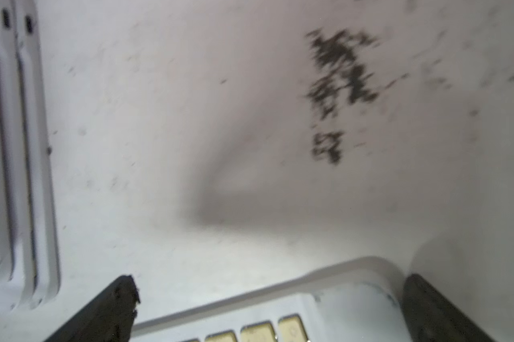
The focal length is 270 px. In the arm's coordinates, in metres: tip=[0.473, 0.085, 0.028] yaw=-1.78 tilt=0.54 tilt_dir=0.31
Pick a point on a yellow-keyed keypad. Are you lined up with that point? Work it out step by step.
Yellow-keyed keypad: pixel (238, 335)
Spot straight below the gripper: (278, 272)
Offset right in the picture ≈ -0.017 m
Offset up in the picture ≈ -0.027 m
Picture right, in the arm's axes = (cos(yaw), sin(yaw)) = (cos(-1.78), sin(-1.78)) = (-0.208, -0.978)
Picture up, in the arm's axes = (-sin(yaw), cos(yaw)) = (0.978, -0.208)
Move = offset right · picture right + offset up · picture up = -0.017 · (-0.208, -0.978) + (-0.027) · (0.978, -0.208) = (-0.023, 0.022) m
New position = tip + move = (0.473, 0.085) + (-0.023, 0.022) = (0.450, 0.107) m
Distance to move = √((-0.023)² + 0.022²) = 0.032 m
Lined up (within 0.02 m)? 0.032 ≥ 0.02, so no
